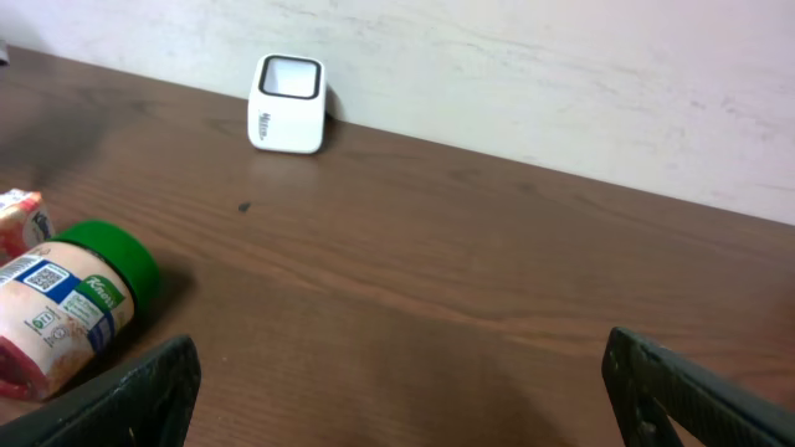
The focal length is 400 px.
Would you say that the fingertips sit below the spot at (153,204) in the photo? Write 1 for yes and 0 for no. 1
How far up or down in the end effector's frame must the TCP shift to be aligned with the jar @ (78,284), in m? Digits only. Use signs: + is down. 0.046
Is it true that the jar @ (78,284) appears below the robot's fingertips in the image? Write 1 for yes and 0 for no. 0
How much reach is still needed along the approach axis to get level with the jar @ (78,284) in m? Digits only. 0.104
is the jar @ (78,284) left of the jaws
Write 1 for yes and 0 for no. 1
